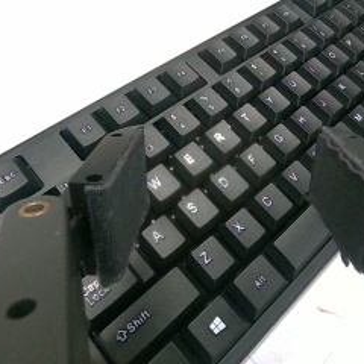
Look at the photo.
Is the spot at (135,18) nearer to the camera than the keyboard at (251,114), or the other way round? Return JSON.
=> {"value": "keyboard at (251,114)"}
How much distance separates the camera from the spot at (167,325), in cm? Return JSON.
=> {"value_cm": 12.0}
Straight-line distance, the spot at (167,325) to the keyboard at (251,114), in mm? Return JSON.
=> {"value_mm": 104}
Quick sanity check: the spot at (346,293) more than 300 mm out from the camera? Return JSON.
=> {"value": false}
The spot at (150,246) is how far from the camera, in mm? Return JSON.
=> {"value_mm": 131}
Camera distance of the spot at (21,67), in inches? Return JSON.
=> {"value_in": 7.5}
